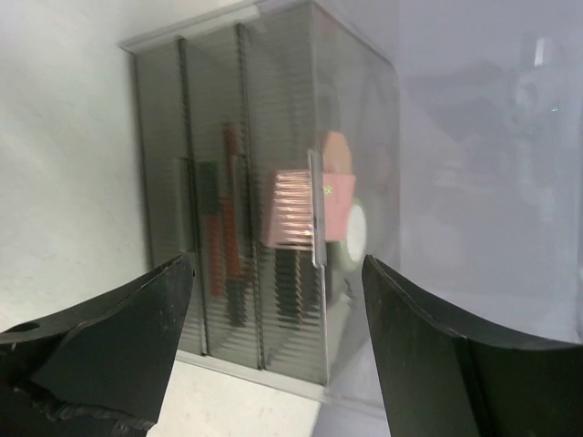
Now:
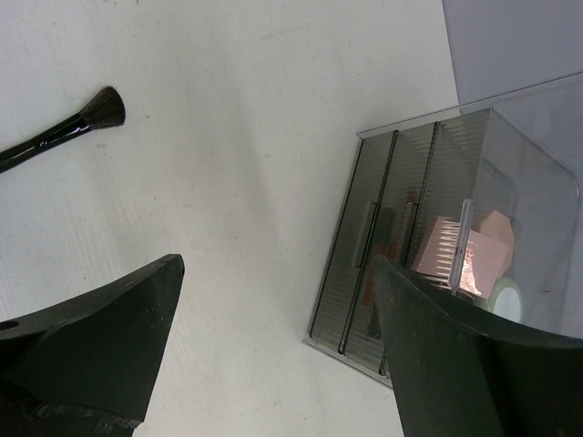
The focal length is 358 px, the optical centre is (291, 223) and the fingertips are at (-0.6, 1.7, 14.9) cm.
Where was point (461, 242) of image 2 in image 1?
[317, 210]
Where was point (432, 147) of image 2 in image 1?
[242, 62]
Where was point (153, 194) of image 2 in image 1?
out of view
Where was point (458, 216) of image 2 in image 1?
[303, 168]
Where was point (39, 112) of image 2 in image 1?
out of view
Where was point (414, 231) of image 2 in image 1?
[250, 186]
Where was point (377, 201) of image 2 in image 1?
[187, 156]
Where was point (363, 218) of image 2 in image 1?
[176, 184]
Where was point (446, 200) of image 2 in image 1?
[280, 138]
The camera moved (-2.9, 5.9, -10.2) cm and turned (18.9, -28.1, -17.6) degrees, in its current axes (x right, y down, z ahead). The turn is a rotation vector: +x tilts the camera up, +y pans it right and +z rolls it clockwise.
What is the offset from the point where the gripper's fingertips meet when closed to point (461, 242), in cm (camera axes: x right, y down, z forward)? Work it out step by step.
In image 1: (317, 210)
Lens distortion: small
With the camera's turn undone = (317, 210) rotated by (-18.9, 28.1, 17.6) degrees = (505, 384)
Shift in y = 384 - 242 = 142 px
Pixels from centre = 384 - 223 = 161 px
Depth = (focal length * move down - pixels from centre * move ahead) / shift = (358 * 5.9 - 161 * (-10.2)) / 142 = (2112.2 - (-1642.2)) / 142 = 3754.4 / 142 = 26.4 cm
Right of the camera = (x - centre x) * depth / focal length = (461 - 291) * 26.4 / 358 = 12.5 cm
Down from the camera = (y - centre y) * depth / focal length = (242 - 223) * 26.4 / 358 = 1.4 cm
From the fingertips = (right, down, depth) - fingertips = (12.5, 1.4, 26.4) - (-0.6, 1.7, 14.9) = (13.1, -0.3, 11.5) cm
If I closed now, would that point be between the fingertips? no
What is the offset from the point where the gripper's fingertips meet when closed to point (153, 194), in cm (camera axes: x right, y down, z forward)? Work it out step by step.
In image 1: out of view, so can't triangulate
Depth by eye ≈ 30.3 cm
Right of the camera = (x - centre x) * depth / focal length = (153 - 291) * 30.3 / 358 = -11.7 cm
Down from the camera = (y - centre y) * depth / focal length = (194 - 223) * 30.3 / 358 = -2.5 cm
From the fingertips = (right, down, depth) - fingertips = (-11.7, -2.5, 30.3) - (-0.6, 1.7, 14.9) = (-11.1, -4.2, 15.4) cm
If I closed now, would that point be between the fingertips? no
